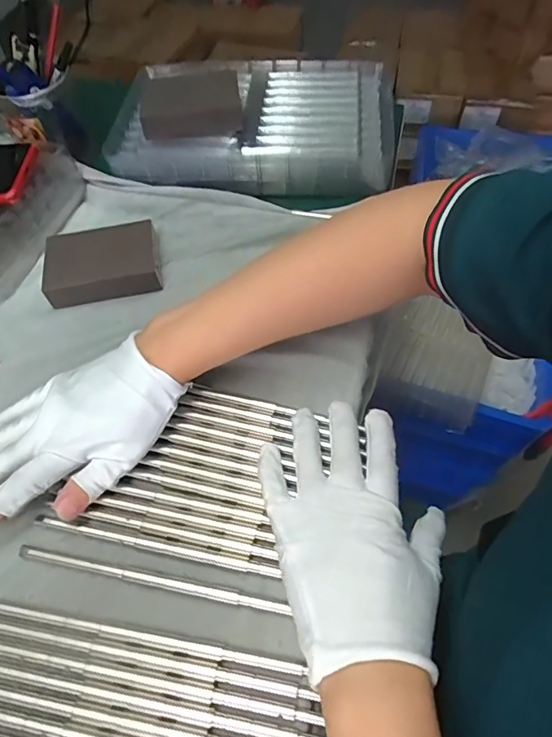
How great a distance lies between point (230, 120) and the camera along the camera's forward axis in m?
0.483

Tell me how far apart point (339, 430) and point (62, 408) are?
7.35 inches

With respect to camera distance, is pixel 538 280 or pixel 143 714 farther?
pixel 143 714

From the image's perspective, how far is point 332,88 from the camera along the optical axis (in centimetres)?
50.4

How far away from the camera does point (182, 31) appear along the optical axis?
1.234m

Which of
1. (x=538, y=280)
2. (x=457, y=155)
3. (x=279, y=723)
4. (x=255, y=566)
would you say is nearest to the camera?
(x=538, y=280)

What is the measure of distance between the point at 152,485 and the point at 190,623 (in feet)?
0.295

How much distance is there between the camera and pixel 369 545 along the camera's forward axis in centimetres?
26.9

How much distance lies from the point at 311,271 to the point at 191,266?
158 millimetres

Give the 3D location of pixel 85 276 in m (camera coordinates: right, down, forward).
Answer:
(-0.163, -0.078, 0.412)

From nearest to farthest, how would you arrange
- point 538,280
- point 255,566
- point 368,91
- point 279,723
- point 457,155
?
point 538,280, point 279,723, point 255,566, point 368,91, point 457,155

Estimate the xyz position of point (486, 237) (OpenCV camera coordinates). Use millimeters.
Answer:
(111, -69, 253)

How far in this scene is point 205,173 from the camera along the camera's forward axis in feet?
1.563

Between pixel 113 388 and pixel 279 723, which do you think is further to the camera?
pixel 113 388

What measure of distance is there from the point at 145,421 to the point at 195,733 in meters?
0.176

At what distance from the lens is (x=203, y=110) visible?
485mm

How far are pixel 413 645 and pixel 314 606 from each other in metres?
0.051

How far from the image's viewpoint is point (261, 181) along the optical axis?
1.537 feet

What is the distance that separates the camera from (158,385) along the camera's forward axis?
0.321 m

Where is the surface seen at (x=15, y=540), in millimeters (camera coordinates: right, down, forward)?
(-169, 112, 313)

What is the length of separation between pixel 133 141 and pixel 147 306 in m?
0.190

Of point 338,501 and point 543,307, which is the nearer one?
point 543,307

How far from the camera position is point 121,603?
11.47 inches
